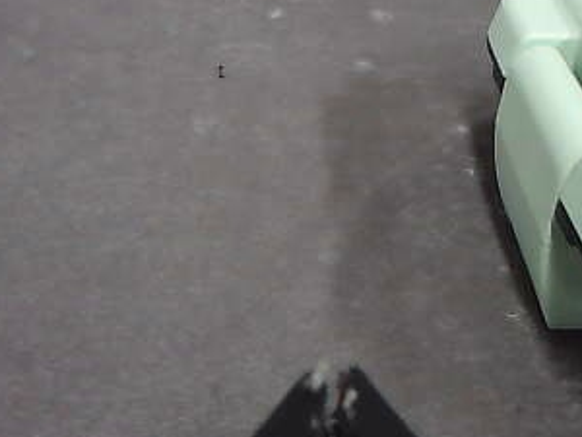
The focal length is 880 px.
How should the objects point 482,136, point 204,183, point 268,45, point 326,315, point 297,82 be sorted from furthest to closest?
point 268,45, point 297,82, point 482,136, point 204,183, point 326,315

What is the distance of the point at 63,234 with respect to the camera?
13.34 inches

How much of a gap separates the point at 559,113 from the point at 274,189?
0.429 feet

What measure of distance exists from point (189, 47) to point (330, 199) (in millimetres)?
157

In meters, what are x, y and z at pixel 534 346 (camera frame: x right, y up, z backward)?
(0.082, -0.043, -0.296)

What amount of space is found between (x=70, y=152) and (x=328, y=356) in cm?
16.2

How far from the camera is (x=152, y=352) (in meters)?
0.29

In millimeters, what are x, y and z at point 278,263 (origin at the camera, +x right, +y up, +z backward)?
(-5, -17, -328)

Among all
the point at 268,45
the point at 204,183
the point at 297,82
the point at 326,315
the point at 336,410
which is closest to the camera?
the point at 336,410

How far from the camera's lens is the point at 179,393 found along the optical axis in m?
0.28

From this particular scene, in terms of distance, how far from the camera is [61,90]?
430 mm

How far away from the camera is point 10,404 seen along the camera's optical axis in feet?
0.89

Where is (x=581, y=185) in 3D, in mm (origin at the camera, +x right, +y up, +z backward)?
(83, 9, -249)

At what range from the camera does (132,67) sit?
455 mm

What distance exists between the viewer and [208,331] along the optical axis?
29.8 cm

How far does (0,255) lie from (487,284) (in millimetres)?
178

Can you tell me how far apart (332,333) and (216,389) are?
1.79 inches

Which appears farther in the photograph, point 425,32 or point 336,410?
point 425,32

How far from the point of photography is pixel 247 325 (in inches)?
11.83

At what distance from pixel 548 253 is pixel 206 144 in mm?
173

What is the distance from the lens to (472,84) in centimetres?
45.2

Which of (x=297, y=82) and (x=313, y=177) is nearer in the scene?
(x=313, y=177)
